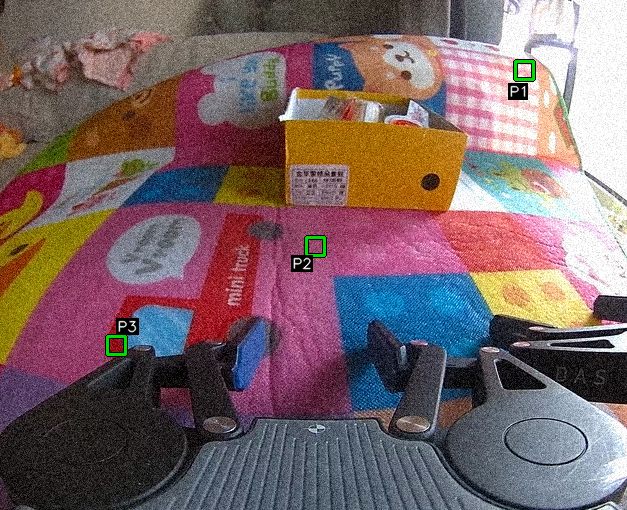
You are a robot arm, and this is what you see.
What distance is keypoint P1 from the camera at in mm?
411 mm
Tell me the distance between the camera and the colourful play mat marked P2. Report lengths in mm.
234 mm
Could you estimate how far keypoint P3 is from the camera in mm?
141 mm
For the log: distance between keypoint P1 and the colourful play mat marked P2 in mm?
509 mm
